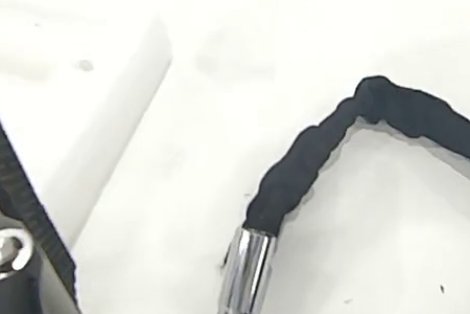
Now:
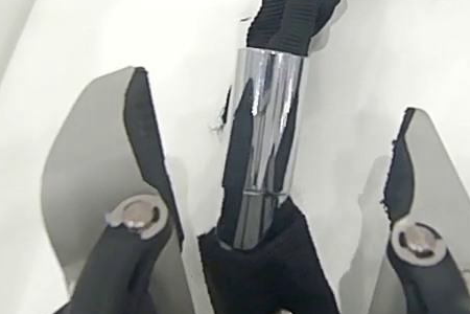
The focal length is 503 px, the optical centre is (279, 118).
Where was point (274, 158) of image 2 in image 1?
[248, 293]
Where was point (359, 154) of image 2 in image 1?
[307, 295]
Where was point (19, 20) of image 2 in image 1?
[105, 178]
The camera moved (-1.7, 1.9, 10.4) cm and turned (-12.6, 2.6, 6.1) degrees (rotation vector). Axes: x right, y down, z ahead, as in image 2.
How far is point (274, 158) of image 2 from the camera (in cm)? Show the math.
In image 1: (248, 293)
Lens distortion: small
Corrected for the turn = (248, 293) rotated by (12.6, -2.6, -6.1) degrees = (239, 180)
Shift in x = 239 − 274 = -35 px
Pixels from centre = 239 − 279 = -40 px
Depth = (focal length × move right − pixels from centre × move ahead) / shift = (503 × (-1.7) − (-40) × 10.4) / (-35) = (-855.1 − (-416)) / (-35) = -439.1 / (-35) = 12.5 cm
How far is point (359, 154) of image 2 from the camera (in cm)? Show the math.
In image 1: (307, 295)
Lens distortion: small
Corrected for the turn = (307, 295) rotated by (12.6, -2.6, -6.1) degrees = (295, 175)
Shift in x = 295 − 359 = -64 px
Pixels from centre = 295 − 279 = 16 px
Depth = (focal length × move right − pixels from centre × move ahead) / shift = (503 × (-1.7) − 16 × 10.4) / (-64) = (-855.1 − 166.4) / (-64) = -1021.5 / (-64) = 16.0 cm
